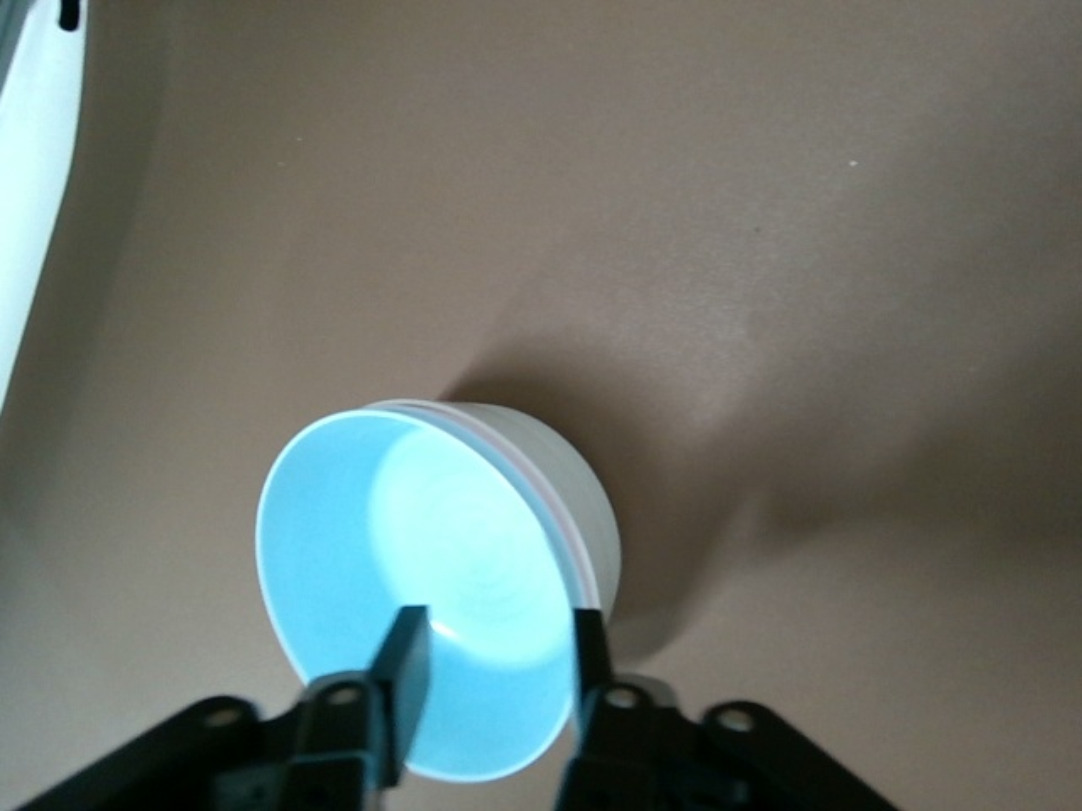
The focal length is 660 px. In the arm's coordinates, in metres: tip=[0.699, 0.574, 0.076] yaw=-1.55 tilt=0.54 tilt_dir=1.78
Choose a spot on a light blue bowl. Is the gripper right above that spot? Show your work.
Light blue bowl: pixel (396, 506)
Where the gripper would land: (610, 549)
Gap right in the image ~ -0.083 m
Gap up in the image ~ 0.005 m
Image right, in the arm's axes = (cos(yaw), sin(yaw)) = (cos(-1.55), sin(-1.55)) = (0.021, -1.000)
Image up, in the arm's axes = (-sin(yaw), cos(yaw)) = (1.000, 0.021)
Move = gap right * image right + gap up * image up = -0.083 * (0.021, -1.000) + 0.005 * (1.000, 0.021) = (0.003, 0.083) m
Goal = tip + move = (0.699, 0.574) + (0.003, 0.083) = (0.702, 0.657) m
Distance to move = sqrt(0.003**2 + 0.083**2) = 0.083 m
Lined up (within 0.02 m)? 0.083 >= 0.02, so no
